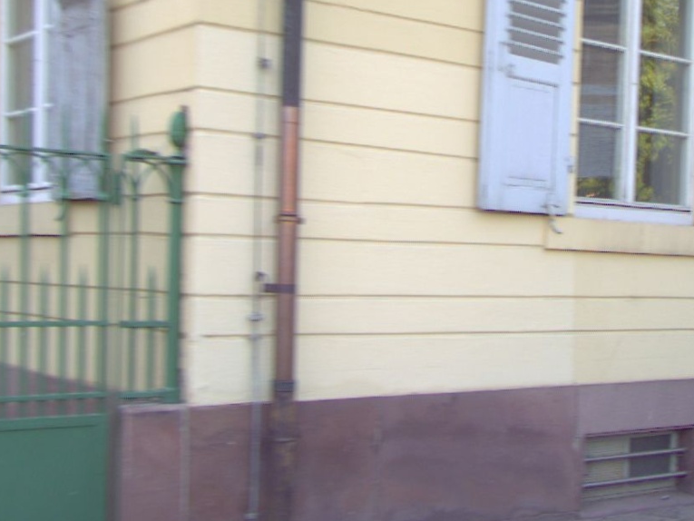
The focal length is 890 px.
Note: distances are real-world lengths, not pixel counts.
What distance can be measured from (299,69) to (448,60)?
79 cm

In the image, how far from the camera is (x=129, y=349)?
13.6 ft

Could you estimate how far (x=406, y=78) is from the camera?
4322 mm

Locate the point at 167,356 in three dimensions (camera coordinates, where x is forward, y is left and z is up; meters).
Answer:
(3.90, 0.77, -0.40)

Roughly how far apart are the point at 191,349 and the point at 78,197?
1126 millimetres

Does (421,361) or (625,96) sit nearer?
(421,361)

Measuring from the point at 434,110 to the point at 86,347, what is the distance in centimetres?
203

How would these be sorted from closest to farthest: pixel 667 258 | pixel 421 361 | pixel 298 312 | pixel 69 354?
pixel 69 354
pixel 298 312
pixel 421 361
pixel 667 258

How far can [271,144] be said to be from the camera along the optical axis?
4.05 m

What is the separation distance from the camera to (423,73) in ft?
14.4

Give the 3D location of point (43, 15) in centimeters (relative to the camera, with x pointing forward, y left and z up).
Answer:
(464, 152, 118)

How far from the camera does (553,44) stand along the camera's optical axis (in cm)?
457

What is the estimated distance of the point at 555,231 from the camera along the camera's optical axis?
186 inches

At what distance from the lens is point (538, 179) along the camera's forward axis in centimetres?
465

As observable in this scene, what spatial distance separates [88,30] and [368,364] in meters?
1.98

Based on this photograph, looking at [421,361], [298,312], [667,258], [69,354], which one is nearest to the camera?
[69,354]

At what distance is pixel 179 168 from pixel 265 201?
0.40m

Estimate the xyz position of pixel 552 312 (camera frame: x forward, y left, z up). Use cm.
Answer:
(480, -112, -27)

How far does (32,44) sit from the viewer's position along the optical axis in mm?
5337

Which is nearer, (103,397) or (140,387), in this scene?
(140,387)

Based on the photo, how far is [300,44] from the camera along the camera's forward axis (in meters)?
4.07

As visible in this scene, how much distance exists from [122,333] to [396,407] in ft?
4.33

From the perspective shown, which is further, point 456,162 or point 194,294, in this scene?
point 456,162
